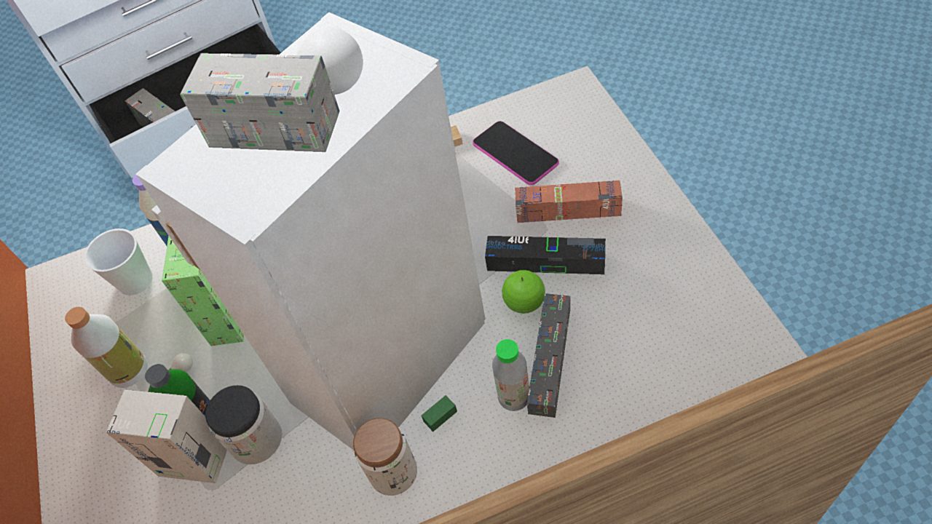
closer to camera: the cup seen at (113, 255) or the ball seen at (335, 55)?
ball

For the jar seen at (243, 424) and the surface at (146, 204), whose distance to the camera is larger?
surface at (146, 204)

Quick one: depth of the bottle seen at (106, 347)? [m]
1.181

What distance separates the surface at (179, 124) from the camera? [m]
2.384

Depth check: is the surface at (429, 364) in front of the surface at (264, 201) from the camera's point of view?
no

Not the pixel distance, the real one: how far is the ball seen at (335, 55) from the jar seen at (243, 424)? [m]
0.547

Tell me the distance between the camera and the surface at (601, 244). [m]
1.268

